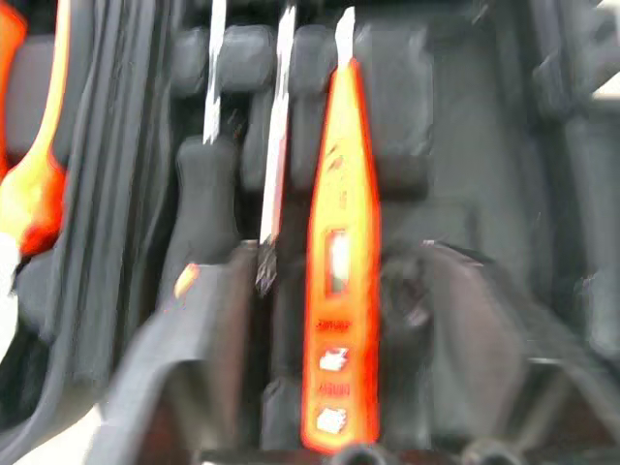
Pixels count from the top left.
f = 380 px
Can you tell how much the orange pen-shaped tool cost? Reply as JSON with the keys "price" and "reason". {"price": null, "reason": "The photo doesn't show what the tool cost, so I can't tell."}
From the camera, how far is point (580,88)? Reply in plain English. Its depth is about 101 millimetres.
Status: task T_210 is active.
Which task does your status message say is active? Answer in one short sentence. The active task is T_210.
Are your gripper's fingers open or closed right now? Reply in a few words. They are open.
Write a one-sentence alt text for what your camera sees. A robot gripper reaches over a black tool case holding an orange pen-shaped tool and other slim tools.
